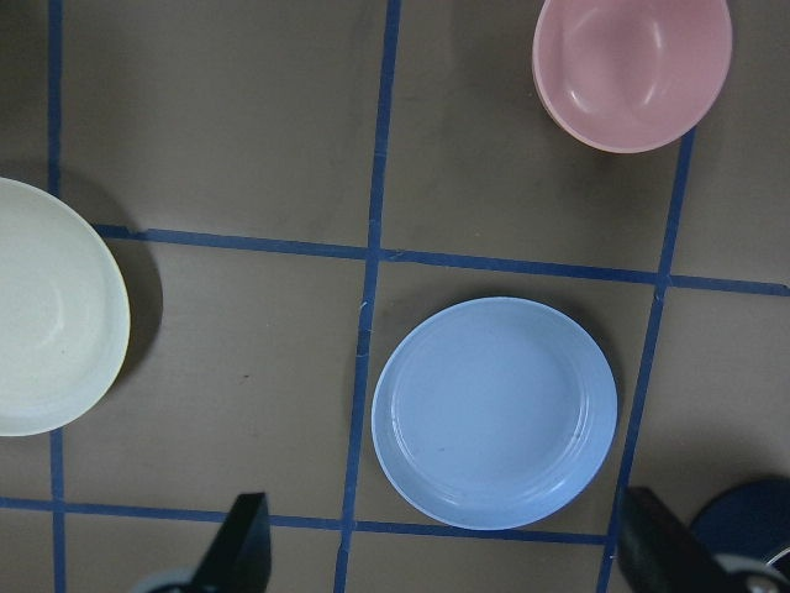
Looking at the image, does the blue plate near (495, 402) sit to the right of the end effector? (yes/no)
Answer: Yes.
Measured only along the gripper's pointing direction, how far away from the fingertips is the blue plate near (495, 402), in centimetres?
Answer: 32.0 cm.
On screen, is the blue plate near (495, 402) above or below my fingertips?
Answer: Above.
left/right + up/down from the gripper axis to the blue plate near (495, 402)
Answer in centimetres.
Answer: Right 7.0 cm, down 6.7 cm.
